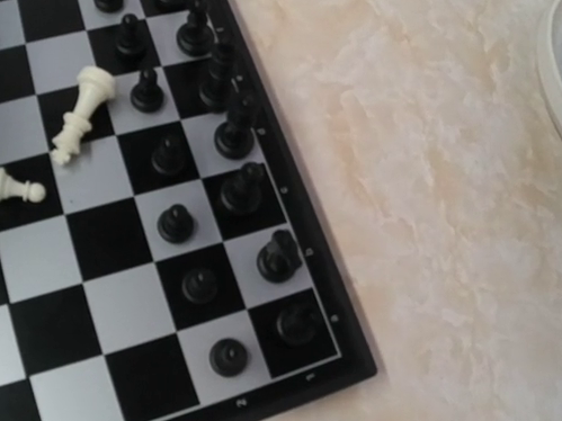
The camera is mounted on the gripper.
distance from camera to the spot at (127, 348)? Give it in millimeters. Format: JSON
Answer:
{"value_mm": 228}
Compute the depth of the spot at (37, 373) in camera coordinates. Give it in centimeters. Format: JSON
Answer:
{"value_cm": 21.6}
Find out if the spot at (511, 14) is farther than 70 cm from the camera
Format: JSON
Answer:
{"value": false}
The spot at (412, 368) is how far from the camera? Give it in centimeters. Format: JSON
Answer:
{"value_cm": 27.0}
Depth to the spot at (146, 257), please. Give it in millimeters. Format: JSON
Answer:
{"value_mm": 242}
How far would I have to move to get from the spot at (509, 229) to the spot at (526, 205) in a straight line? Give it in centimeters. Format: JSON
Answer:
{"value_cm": 2.1}
